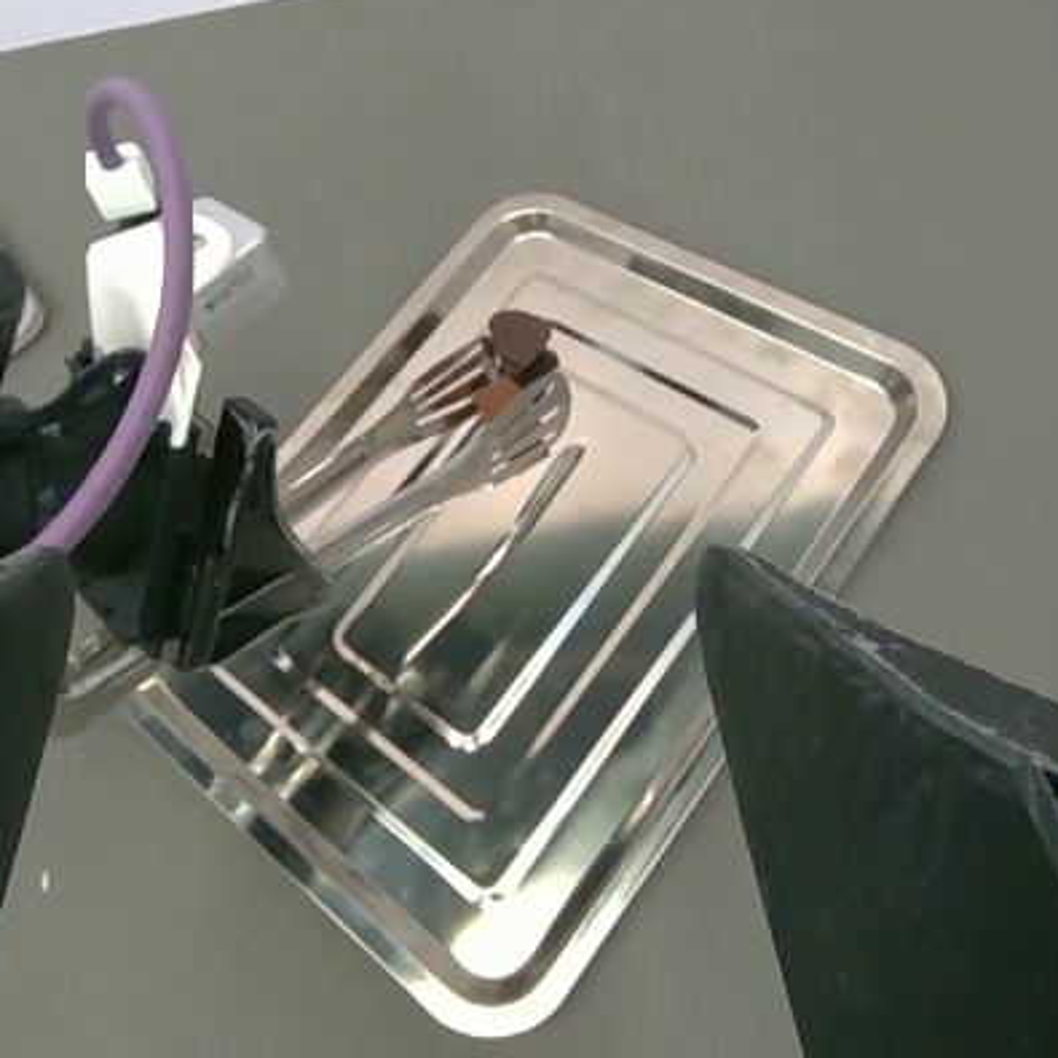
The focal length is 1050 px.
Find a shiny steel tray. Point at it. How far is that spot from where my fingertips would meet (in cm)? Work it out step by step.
Where the fingertips would meet: pixel (380, 567), depth ~ 14.9 cm
Shiny steel tray: pixel (470, 751), depth ~ 44.8 cm
Forward = object depth - fingertip depth = 44.8 - 14.9 = 29.9 cm
Right of the fingertips ~ 3.1 cm
Down from the fingertips ~ 12.0 cm
Distance = sqrt(forward**2 + right**2 + down**2) = sqrt(29.9**2 + 3.1**2 + 12.0**2) = 32.4 cm
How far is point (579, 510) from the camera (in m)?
0.49
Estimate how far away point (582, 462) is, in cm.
50.2
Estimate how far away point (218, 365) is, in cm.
59.1
